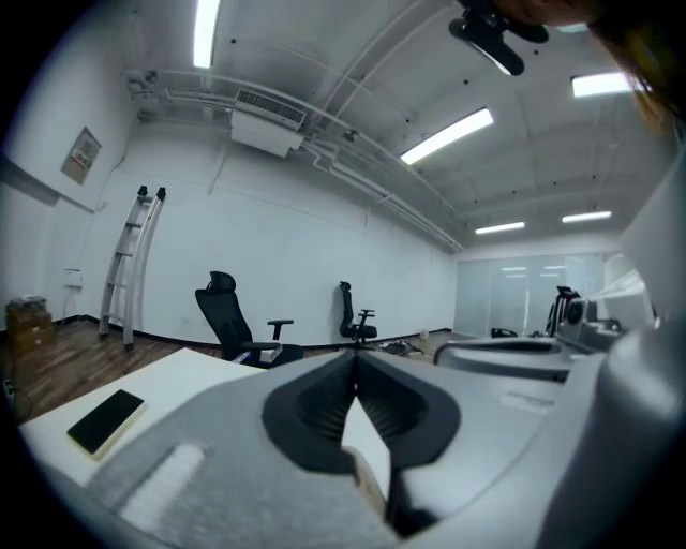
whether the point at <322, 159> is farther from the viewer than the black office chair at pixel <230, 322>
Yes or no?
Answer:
Yes.
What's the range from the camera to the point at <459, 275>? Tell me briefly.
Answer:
Its depth is about 440cm.
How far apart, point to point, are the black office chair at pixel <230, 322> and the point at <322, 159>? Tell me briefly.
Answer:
That's roughly 233cm.
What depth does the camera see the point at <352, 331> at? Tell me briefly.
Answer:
That's 221cm.
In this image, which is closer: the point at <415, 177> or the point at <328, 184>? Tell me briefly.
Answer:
The point at <328, 184> is closer.
